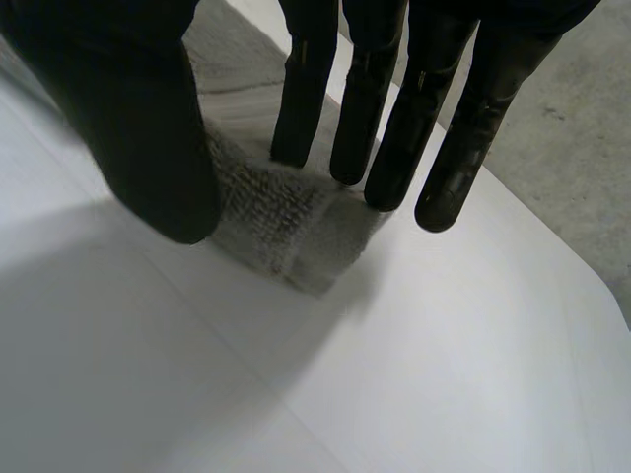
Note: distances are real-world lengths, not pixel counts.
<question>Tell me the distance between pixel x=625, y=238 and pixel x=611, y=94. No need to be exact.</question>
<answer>196 millimeters</answer>
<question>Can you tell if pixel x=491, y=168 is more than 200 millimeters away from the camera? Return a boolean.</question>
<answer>true</answer>
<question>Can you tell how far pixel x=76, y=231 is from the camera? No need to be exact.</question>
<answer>116 millimeters</answer>
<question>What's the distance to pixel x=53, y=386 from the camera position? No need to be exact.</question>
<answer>90 millimeters</answer>
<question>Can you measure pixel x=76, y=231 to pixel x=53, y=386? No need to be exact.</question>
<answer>46 millimeters</answer>
